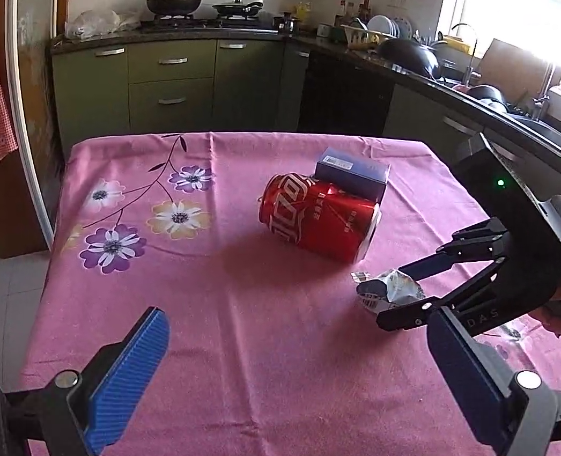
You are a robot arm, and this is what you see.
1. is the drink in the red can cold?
can't tell from a photo
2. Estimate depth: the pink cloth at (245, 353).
24.5 cm.
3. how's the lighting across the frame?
The window at top right is blown out, while the rest of the scene is reasonably lit.
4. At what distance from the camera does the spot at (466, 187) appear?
17.1 cm.
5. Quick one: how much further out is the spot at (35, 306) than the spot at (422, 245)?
59.7 cm.
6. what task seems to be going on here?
picking up items from a table
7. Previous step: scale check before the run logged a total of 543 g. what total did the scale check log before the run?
The scale check logged 543 g.
